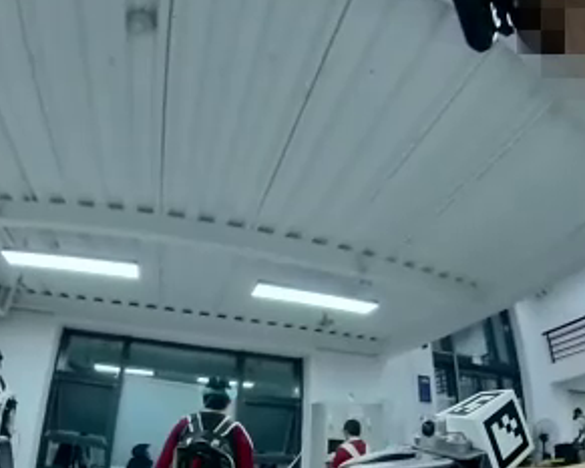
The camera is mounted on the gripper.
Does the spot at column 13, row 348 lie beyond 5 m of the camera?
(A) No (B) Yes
A
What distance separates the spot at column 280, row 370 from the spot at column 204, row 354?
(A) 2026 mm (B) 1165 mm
B
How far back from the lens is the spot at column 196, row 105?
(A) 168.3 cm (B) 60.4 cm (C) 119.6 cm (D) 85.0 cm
A
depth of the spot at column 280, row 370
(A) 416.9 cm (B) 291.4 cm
A
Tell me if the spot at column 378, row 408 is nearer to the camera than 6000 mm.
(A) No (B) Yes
B
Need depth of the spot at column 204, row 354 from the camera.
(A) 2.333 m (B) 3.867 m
B
